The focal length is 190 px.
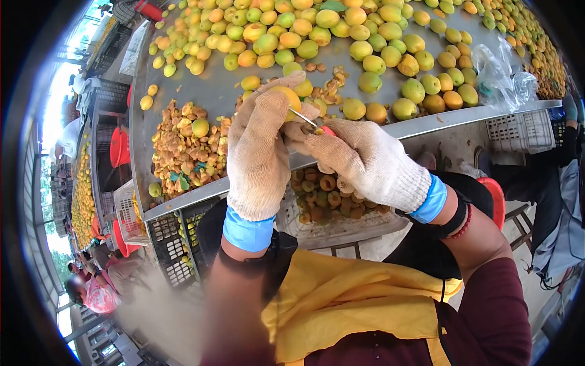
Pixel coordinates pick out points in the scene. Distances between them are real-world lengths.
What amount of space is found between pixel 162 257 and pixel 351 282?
96.5cm

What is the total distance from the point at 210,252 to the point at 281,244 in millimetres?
140

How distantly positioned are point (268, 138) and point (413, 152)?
2.296 ft

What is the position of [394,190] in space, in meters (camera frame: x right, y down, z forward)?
(0.085, 0.004, 0.174)

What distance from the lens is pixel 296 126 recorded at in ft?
0.65

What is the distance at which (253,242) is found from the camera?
20.9cm

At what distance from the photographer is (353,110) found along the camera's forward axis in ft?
0.94

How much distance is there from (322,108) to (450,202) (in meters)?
0.26

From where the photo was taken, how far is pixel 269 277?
0.24 metres

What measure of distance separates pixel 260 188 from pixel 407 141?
70.1cm

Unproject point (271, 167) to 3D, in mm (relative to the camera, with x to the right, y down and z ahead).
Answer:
(-35, -18, 172)

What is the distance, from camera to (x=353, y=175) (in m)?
0.18

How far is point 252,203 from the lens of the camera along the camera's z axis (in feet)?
0.60

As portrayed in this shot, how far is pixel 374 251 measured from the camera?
0.74 meters

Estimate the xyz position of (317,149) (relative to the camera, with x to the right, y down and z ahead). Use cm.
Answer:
(0.7, -3.4, 16.8)

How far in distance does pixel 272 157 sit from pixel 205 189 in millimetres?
242

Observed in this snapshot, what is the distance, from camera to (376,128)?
179 millimetres

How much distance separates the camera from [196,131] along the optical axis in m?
0.36
